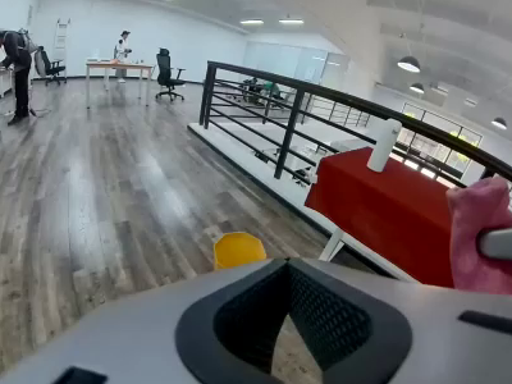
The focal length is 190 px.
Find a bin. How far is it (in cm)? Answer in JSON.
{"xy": [240, 250], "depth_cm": 86.8}
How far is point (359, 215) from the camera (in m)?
0.61
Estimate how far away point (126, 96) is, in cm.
338.8
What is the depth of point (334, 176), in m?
0.64
